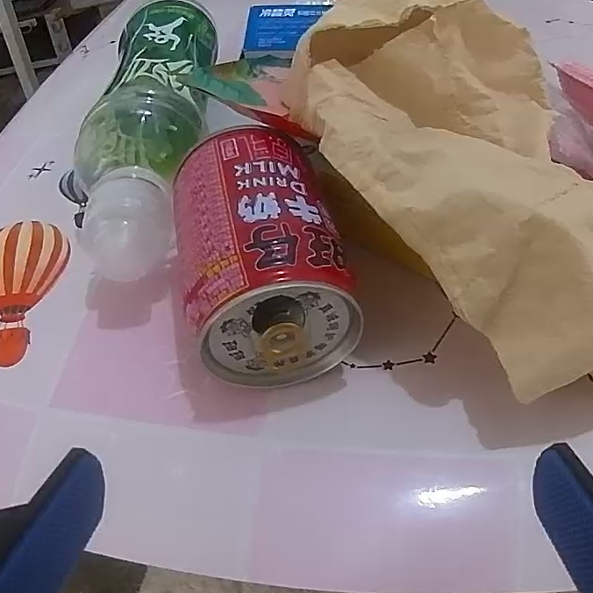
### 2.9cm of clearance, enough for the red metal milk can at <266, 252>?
no

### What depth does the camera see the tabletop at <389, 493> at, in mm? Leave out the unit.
180

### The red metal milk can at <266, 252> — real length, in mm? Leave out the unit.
103

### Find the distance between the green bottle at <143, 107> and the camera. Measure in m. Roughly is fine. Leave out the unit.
0.23

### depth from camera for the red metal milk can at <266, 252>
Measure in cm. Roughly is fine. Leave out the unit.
17

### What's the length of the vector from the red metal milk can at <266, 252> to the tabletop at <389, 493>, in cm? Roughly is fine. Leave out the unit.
9

